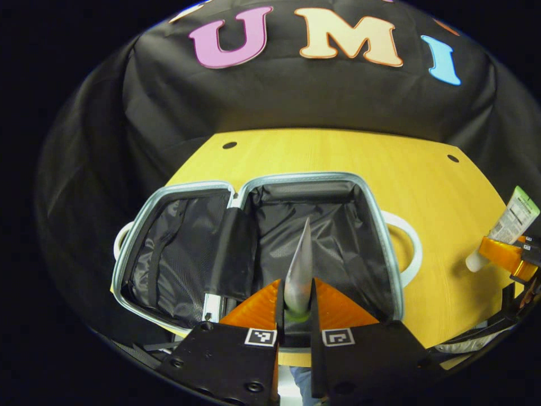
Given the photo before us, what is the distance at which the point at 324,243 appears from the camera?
0.281 metres

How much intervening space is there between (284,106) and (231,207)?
47.8 cm

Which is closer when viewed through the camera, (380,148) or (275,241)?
(275,241)

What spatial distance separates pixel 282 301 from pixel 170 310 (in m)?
0.226

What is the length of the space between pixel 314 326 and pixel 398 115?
73.7 centimetres

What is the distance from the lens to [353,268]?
0.774ft

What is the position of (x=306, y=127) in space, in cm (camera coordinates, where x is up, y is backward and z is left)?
(33.8, -64.4, -13.1)

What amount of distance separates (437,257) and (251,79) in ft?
2.478

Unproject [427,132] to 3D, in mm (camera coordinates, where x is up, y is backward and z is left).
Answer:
(344, -471, -621)

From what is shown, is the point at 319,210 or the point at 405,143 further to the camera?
the point at 405,143

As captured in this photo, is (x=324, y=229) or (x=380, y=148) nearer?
(x=324, y=229)

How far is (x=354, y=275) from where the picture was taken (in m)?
0.229

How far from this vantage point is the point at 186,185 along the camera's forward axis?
369 millimetres

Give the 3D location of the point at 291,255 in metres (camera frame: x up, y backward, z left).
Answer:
(-0.097, -0.279, -0.032)

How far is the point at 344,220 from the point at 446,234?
243mm

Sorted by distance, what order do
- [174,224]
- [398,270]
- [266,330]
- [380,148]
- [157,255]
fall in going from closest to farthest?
[266,330] < [398,270] < [157,255] < [174,224] < [380,148]

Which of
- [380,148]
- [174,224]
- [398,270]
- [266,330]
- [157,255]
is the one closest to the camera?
[266,330]

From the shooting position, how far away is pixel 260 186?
0.332m

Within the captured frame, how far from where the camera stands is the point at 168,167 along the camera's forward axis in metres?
0.829

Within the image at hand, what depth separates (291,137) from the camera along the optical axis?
59.6cm

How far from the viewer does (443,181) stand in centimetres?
33.5

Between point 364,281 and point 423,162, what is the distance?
49.0 centimetres

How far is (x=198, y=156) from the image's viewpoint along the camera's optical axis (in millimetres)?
623
